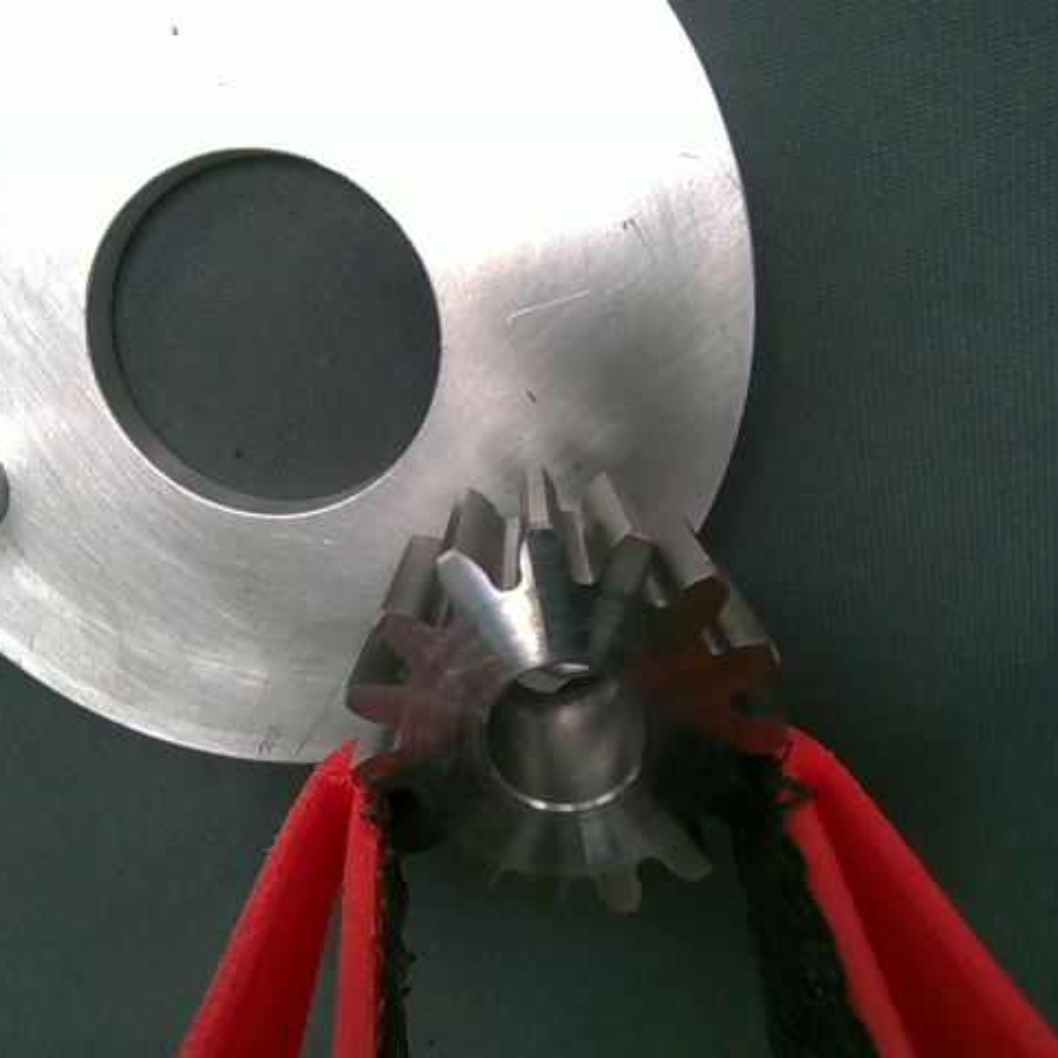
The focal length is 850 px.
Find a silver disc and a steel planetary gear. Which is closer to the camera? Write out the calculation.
Silver disc: at (543, 148), depth ≈ 10.8 cm
Steel planetary gear: at (554, 660), depth ≈ 7.7 cm
Comparison: 7.7 < 10.8
Closer: steel planetary gear
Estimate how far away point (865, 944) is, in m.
0.07
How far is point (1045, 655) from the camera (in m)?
0.13
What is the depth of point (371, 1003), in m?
0.06
